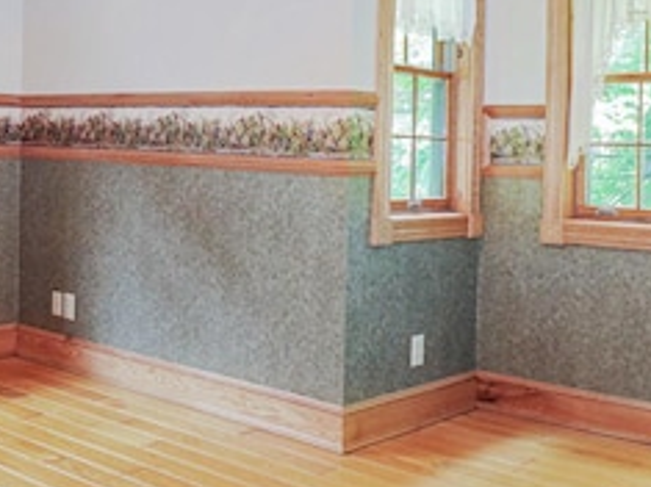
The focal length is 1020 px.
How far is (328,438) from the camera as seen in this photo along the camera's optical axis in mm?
3974

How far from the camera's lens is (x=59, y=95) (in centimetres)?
509

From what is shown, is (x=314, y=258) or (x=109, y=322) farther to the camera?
(x=109, y=322)

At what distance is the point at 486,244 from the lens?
181 inches

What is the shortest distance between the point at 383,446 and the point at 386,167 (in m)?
1.10

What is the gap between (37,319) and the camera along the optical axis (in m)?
5.26

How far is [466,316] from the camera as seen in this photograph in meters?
4.61

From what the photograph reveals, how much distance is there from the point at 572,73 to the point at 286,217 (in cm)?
139

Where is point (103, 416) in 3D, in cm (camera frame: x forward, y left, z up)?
(432, 93, -72)

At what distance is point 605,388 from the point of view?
4284mm

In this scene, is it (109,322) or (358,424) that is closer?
(358,424)

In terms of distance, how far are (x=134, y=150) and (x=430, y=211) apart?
55.5 inches

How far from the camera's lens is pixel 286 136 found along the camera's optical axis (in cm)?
409

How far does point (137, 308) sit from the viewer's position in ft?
15.5

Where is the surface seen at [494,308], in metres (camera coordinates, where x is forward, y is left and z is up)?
(4.60, -0.76, -0.29)

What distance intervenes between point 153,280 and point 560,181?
1.88 m

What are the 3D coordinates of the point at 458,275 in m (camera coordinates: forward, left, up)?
(4.54, -0.59, -0.14)

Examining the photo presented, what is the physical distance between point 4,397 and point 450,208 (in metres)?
2.16

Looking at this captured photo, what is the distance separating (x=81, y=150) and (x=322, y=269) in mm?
1639

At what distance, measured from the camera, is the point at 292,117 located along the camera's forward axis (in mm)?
4064
